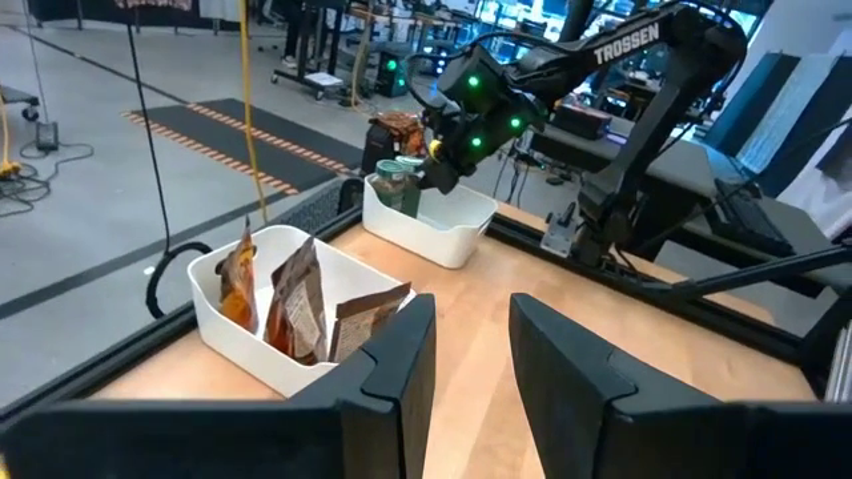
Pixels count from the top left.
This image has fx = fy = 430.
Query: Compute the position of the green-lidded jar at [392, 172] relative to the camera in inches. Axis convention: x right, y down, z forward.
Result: -2.2, -4.3, 25.6
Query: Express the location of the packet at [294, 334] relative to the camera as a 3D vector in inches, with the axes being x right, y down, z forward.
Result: -4.5, 3.0, 14.4
